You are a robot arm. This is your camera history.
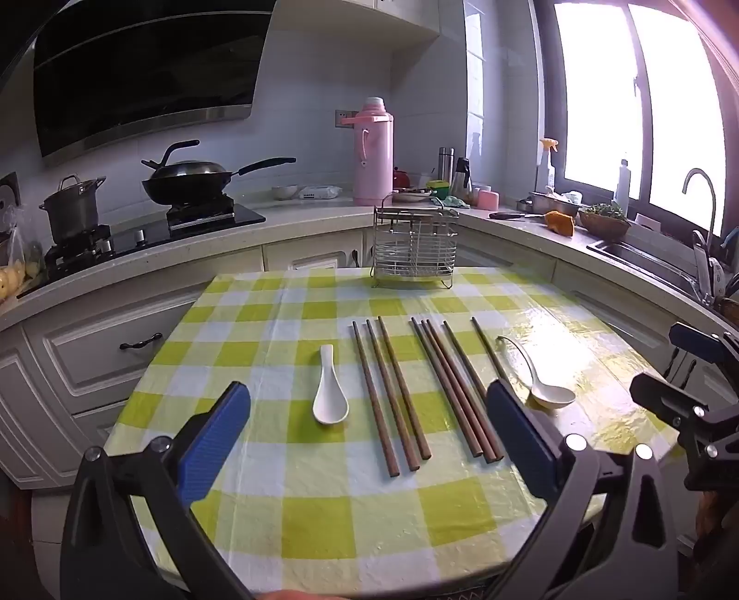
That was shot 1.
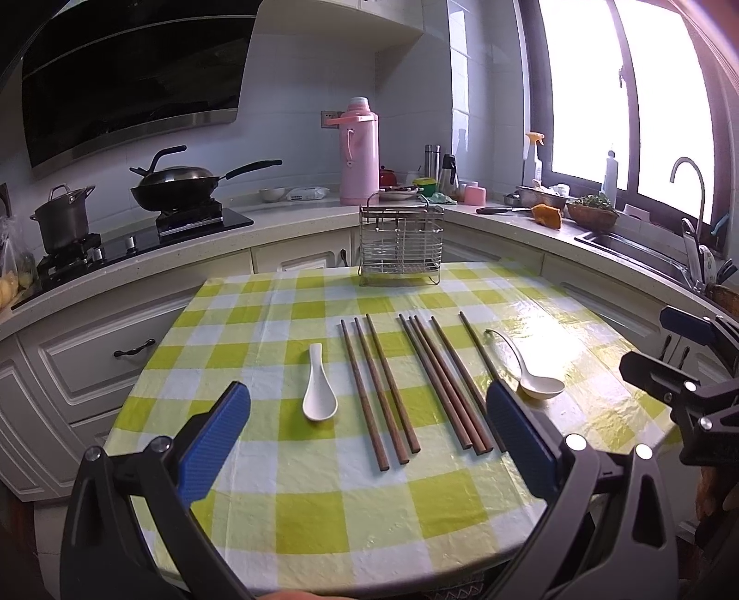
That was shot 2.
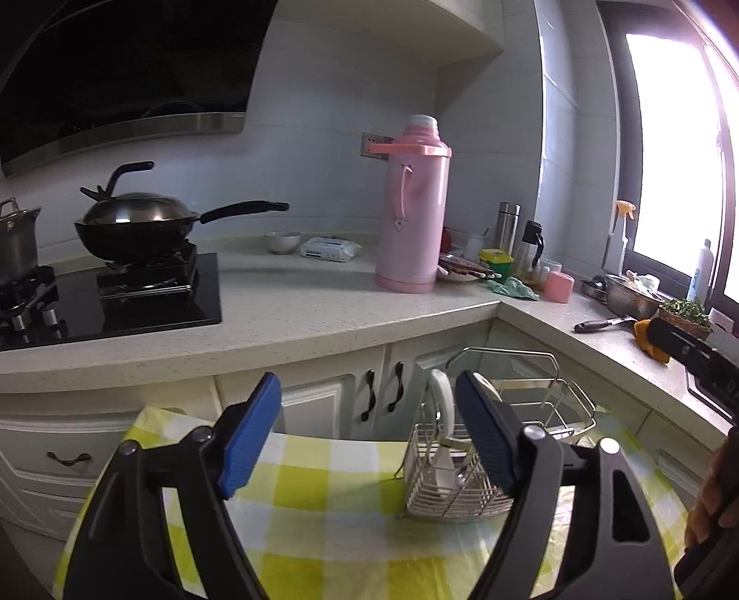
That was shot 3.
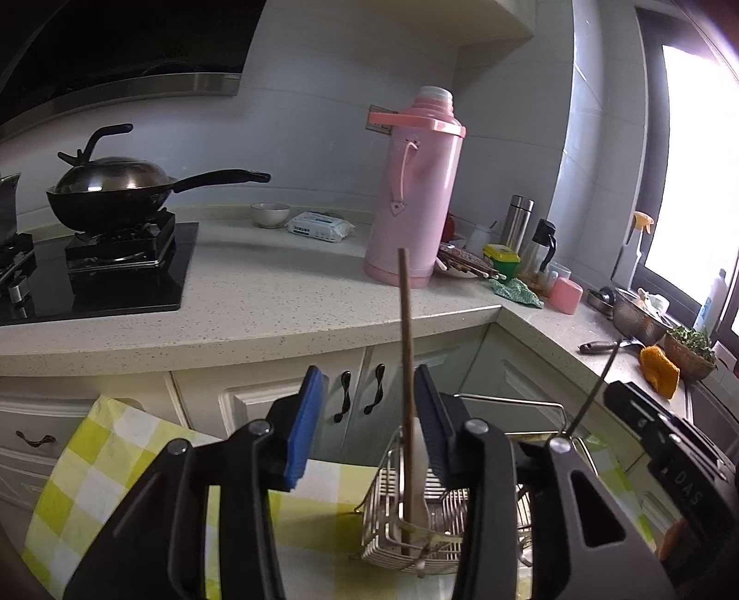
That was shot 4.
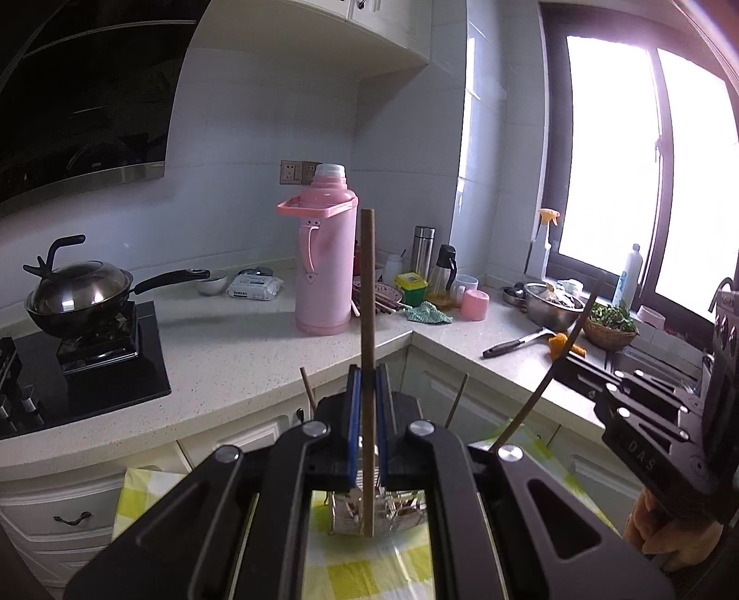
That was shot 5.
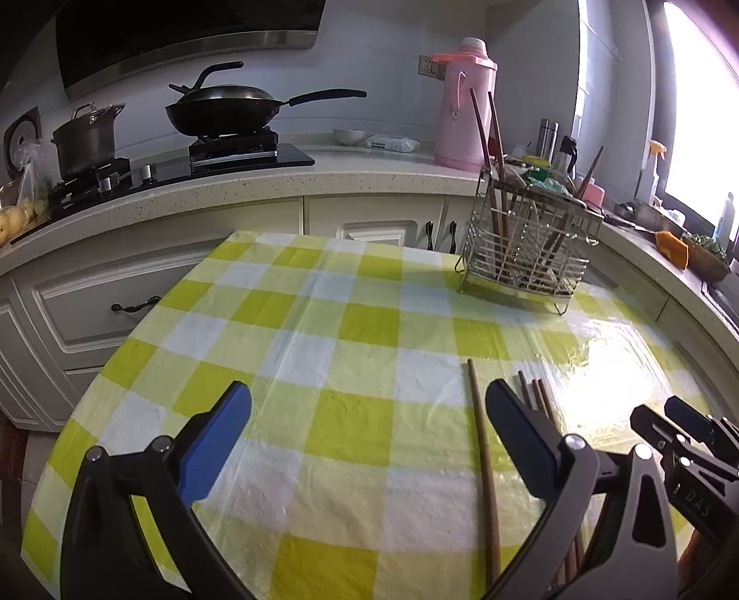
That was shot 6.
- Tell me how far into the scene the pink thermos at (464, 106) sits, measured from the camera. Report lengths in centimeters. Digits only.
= 52
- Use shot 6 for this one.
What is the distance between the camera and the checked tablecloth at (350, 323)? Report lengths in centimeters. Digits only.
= 28
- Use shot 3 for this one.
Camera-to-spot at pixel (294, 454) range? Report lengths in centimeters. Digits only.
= 30
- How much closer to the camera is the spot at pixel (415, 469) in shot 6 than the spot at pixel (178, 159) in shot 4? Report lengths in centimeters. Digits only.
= 43
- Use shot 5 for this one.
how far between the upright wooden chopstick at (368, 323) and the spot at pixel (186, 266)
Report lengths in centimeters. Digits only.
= 92
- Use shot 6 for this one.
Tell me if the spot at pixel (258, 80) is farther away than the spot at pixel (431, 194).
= yes
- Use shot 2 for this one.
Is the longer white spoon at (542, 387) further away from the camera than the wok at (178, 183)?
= no
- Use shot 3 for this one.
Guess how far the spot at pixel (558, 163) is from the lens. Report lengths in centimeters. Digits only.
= 70
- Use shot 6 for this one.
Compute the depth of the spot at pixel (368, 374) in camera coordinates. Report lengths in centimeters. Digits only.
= 23
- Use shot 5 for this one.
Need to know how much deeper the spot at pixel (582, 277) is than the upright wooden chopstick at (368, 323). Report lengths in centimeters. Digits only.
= 82
